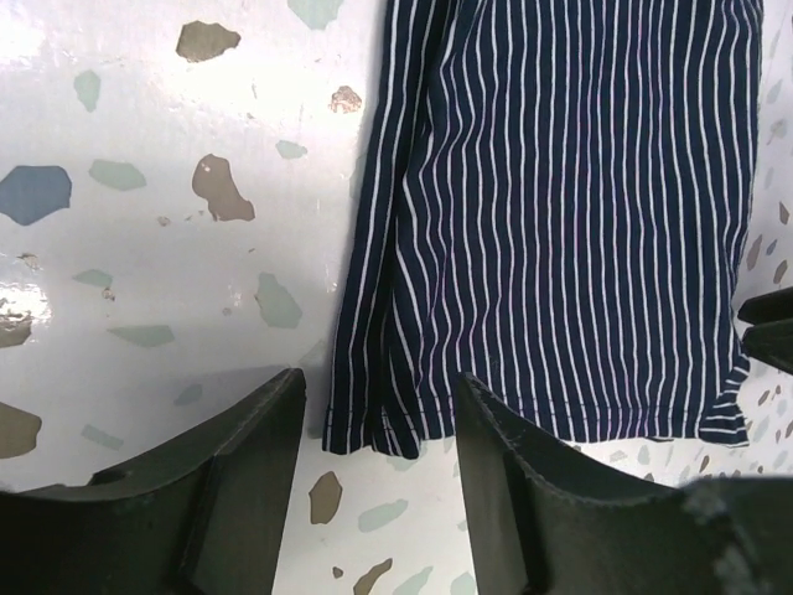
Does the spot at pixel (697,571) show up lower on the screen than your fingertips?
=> yes
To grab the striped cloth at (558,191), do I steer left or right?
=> right
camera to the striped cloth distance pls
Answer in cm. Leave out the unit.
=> 17.9
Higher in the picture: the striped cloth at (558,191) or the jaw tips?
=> the striped cloth at (558,191)
